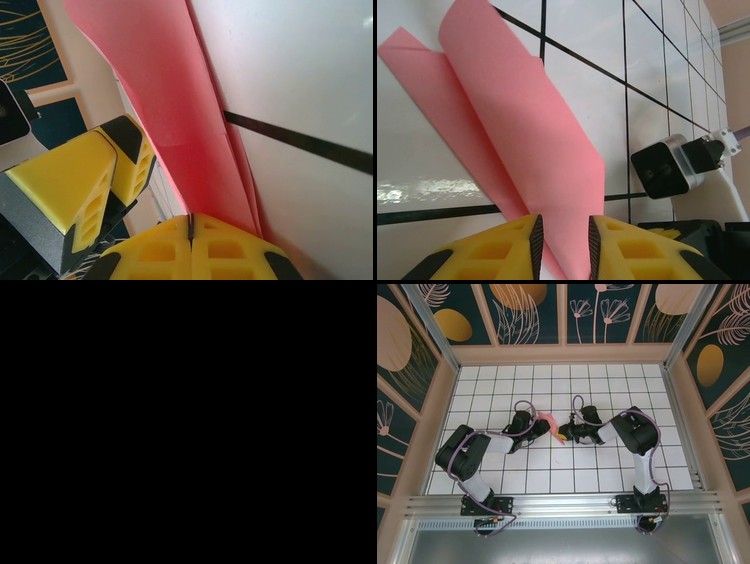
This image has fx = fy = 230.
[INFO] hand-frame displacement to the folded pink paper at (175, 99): 1 centimetre to the left, then 5 centimetres up, then 1 centimetre forward
